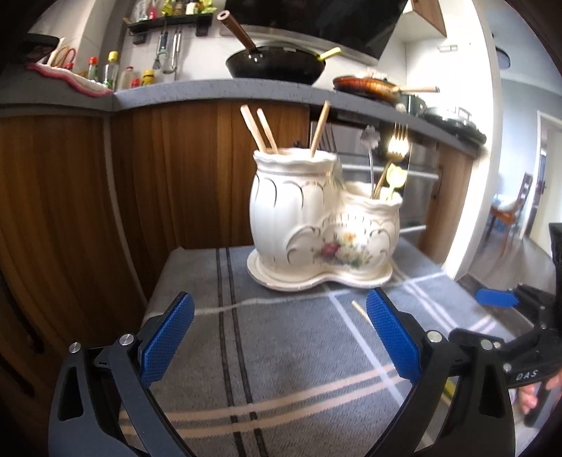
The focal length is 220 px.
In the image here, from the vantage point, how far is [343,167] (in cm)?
50.3

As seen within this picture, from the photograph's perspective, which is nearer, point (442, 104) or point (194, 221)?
point (194, 221)

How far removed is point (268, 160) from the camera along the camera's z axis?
18.3 centimetres

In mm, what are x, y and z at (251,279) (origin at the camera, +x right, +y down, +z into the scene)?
(-37, 58, 263)

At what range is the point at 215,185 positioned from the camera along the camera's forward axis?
0.464 meters

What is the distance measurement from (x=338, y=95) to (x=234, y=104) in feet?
0.802

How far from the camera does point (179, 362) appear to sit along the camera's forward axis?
14.8 cm

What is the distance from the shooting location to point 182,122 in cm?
37.7

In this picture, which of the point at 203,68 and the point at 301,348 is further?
the point at 203,68

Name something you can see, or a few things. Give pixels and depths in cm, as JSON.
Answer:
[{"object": "grey striped cloth", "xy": [281, 351], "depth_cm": 17.3}, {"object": "white double-pot ceramic utensil holder", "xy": [316, 225], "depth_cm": 19.6}, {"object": "grey counter", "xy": [211, 87], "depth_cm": 34.3}]

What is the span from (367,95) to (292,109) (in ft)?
1.668

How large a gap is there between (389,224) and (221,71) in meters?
1.003

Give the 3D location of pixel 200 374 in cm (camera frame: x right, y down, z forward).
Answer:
(-6.7, 11.8, 14.1)

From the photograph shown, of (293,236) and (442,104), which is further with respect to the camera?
(442,104)

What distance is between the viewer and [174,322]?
8.2cm

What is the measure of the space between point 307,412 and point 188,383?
0.313 feet

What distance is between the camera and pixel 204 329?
18.7 cm

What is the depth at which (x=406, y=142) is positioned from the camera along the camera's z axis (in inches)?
9.53
